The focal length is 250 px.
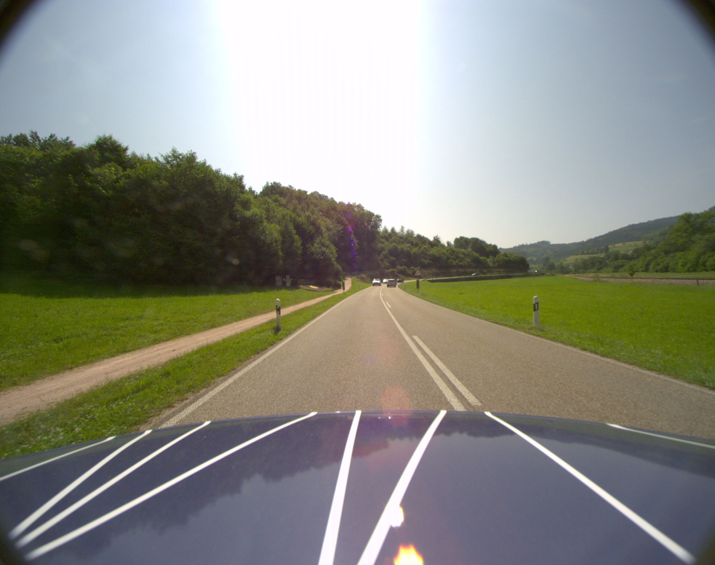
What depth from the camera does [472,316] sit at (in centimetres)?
1156

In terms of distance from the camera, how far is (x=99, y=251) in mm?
21815

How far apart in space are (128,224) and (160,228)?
107 inches

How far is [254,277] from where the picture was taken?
32.9 m

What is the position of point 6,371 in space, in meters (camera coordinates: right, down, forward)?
(-7.33, 1.79, 5.22)

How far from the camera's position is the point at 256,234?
32609 millimetres

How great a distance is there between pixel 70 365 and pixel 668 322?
19.0m

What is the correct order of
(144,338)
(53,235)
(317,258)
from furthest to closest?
(317,258) > (53,235) > (144,338)

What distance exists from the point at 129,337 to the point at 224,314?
184 inches

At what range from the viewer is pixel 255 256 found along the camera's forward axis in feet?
107

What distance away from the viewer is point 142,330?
28.3 feet

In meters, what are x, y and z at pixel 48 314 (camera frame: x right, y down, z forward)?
(-13.97, 1.33, 11.29)

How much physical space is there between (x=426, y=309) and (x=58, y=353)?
1388 cm

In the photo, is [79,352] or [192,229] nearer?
[79,352]

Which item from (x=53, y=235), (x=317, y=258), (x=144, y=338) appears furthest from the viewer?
(x=317, y=258)

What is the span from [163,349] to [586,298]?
90.3 ft

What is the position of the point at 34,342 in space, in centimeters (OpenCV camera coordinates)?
(-867, 153, 670)

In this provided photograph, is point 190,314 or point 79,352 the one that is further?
point 190,314

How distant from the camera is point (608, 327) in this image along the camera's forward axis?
10083 millimetres

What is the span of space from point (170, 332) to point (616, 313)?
63.9 ft

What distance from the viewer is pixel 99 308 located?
541 inches

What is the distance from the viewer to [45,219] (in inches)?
1041

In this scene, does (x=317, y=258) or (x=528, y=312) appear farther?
(x=317, y=258)
